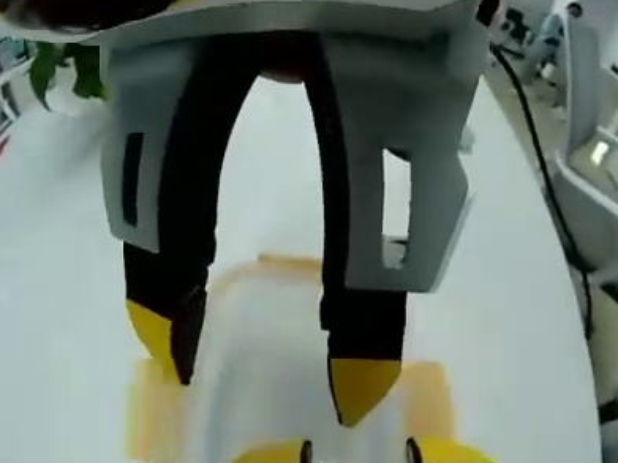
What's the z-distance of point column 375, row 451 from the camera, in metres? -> 0.170 m
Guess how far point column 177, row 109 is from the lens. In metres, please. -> 0.073 m
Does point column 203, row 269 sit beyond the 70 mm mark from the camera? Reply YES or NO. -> YES
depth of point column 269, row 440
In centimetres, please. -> 17.7 cm
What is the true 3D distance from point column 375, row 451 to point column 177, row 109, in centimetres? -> 20.2 cm
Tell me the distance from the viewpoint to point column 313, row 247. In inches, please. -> 11.2 in
